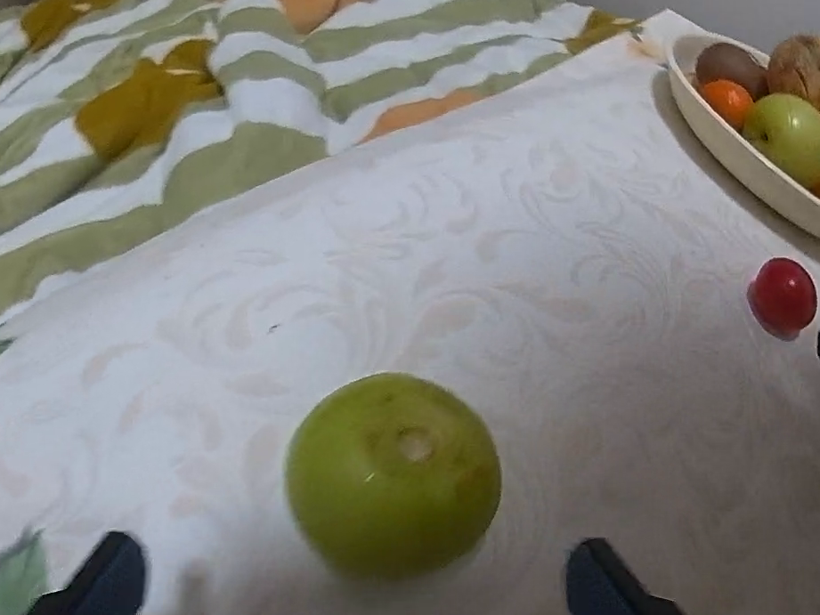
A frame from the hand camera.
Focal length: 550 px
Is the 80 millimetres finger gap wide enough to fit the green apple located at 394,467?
Yes
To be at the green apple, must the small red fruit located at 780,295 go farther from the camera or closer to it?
Closer
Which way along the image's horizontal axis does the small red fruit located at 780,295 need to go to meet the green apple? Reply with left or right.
Left
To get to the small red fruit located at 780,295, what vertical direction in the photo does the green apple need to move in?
Up
